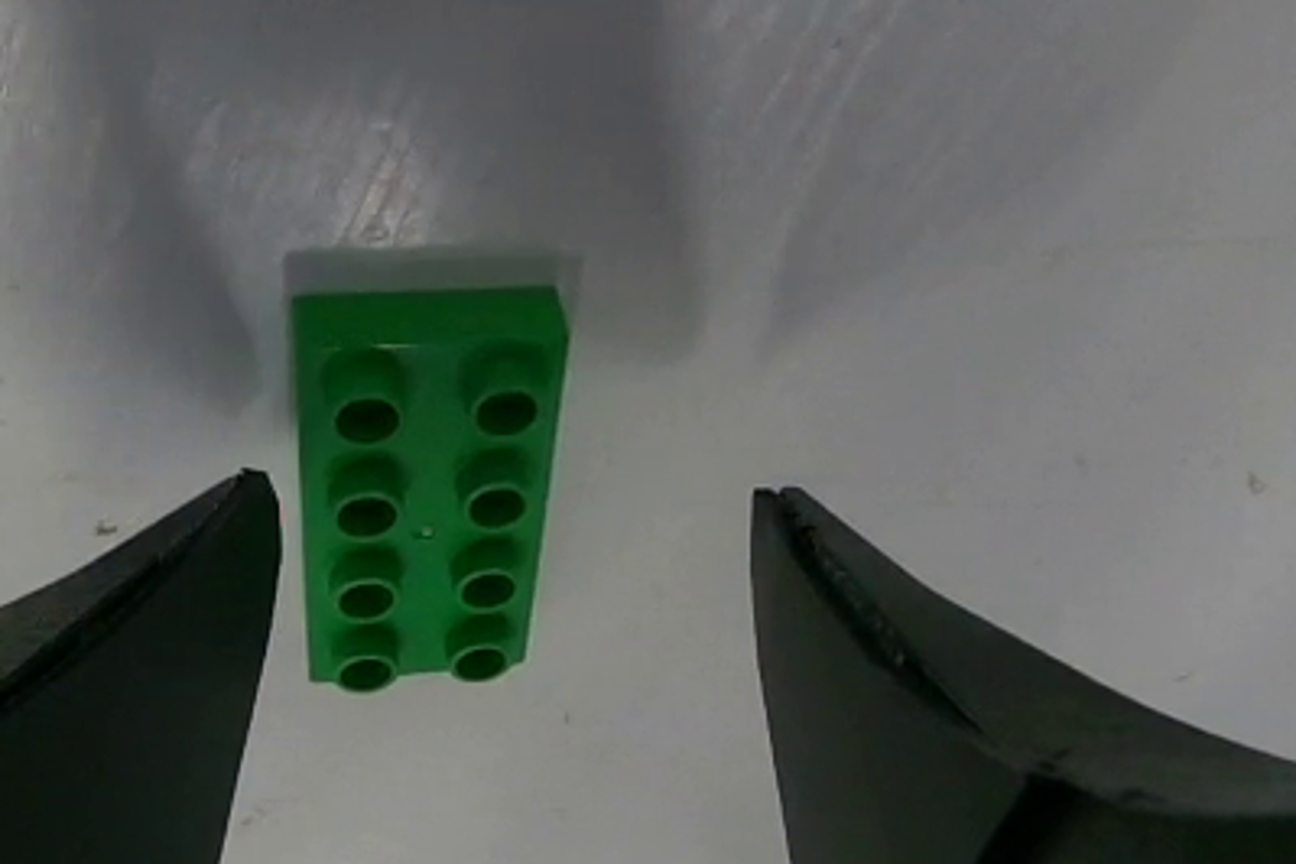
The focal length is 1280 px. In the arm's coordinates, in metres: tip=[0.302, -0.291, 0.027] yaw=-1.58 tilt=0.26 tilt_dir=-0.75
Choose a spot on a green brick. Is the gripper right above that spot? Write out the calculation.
Green brick: pixel (430, 391)
Spot straight below the gripper: (501, 455)
Offset right in the picture ≈ -0.008 m
Offset up in the picture ≈ 0.009 m
Picture right, in the arm's axes = (cos(yaw), sin(yaw)) = (cos(-1.58), sin(-1.58)) = (-0.009, -1.000)
Picture up, in the arm's axes = (-sin(yaw), cos(yaw)) = (1.000, -0.009)
Move = offset right * picture right + offset up * picture up = -0.008 * (-0.009, -1.000) + 0.009 * (1.000, -0.009) = (0.009, 0.008) m
Goal = tip + move = (0.302, -0.291) + (0.009, 0.008) = (0.311, -0.283) m
Length of the move = sqrt(0.009^2 + 0.008^2) = 0.012 m
Lined up (within 0.02 m)? 0.012 < 0.02, so yes
